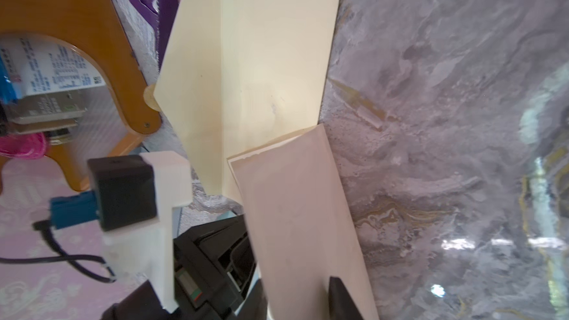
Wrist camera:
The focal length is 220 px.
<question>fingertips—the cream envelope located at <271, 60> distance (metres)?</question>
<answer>0.158 meters</answer>
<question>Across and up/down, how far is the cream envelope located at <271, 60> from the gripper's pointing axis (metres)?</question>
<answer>left 0.022 meters, up 0.081 meters</answer>
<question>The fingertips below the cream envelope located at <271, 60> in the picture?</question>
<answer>yes</answer>
